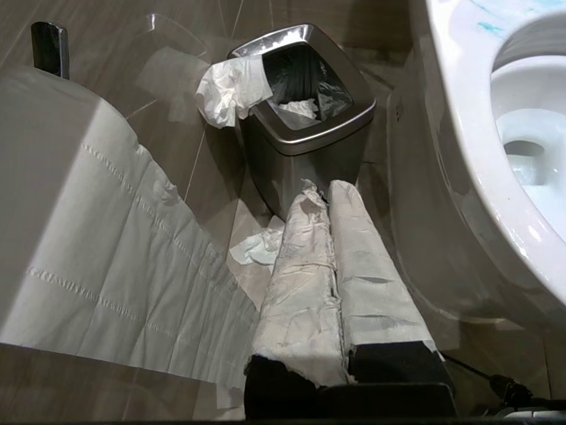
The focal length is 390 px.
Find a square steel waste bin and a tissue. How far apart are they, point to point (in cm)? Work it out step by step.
Square steel waste bin: pixel (313, 151), depth ≈ 55.3 cm
Tissue: pixel (234, 87), depth ≈ 55.6 cm
Difference across the image ≈ 14.7 cm
Depth difference = 55.6 - 55.3 = 0.3 cm
Straight-line distance = √(difference across the image² + depth difference²) = √(14.7² + 0.3²) = 14.7 cm
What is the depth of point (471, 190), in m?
0.369
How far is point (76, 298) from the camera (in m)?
0.156
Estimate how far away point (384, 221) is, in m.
0.809
